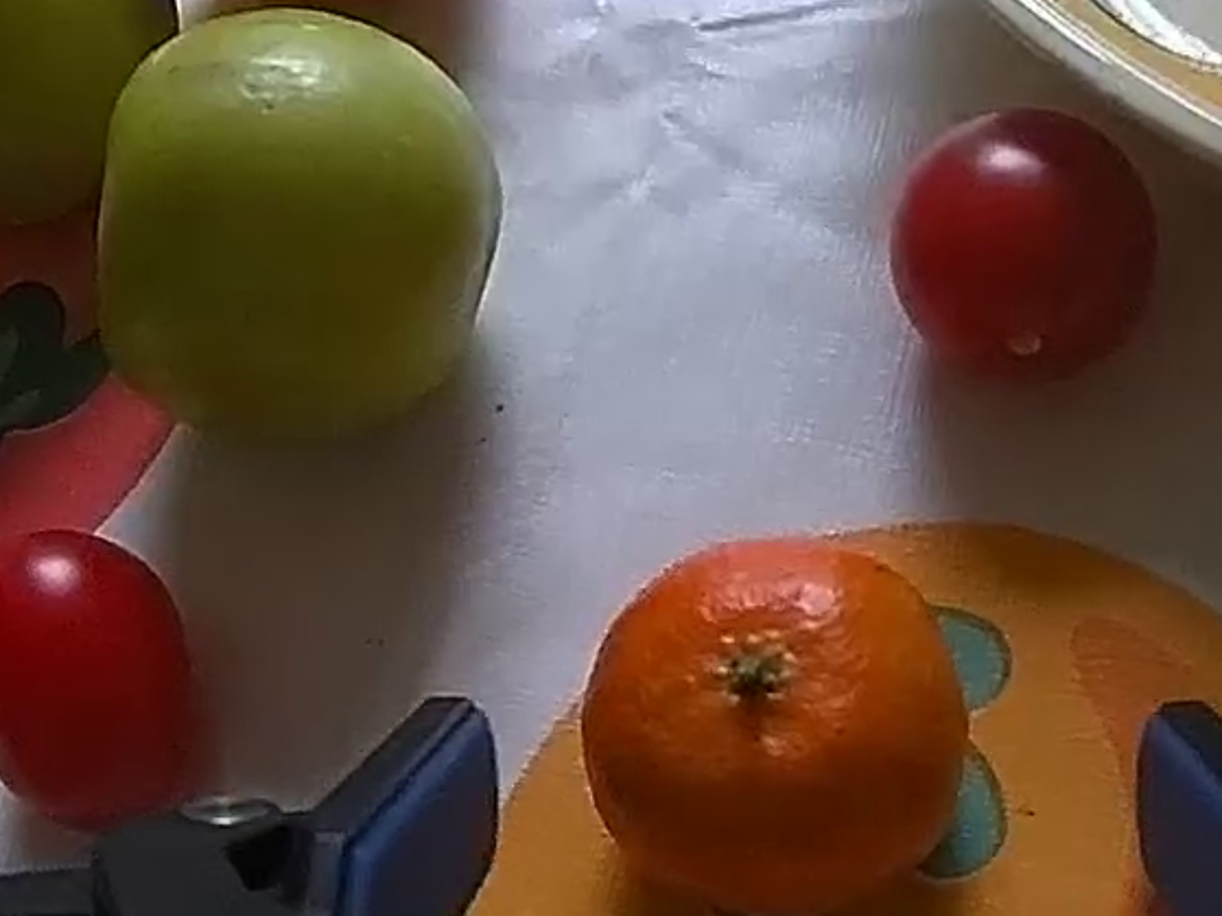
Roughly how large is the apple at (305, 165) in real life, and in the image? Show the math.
Physical size ≈ 5.1 cm
Edges: (273, 439), (323, 13)
Size in the image = √((323 − 273)² + (439 − 13)²) = 429 px
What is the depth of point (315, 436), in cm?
19.1
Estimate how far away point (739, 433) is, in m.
0.20
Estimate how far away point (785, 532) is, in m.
0.19
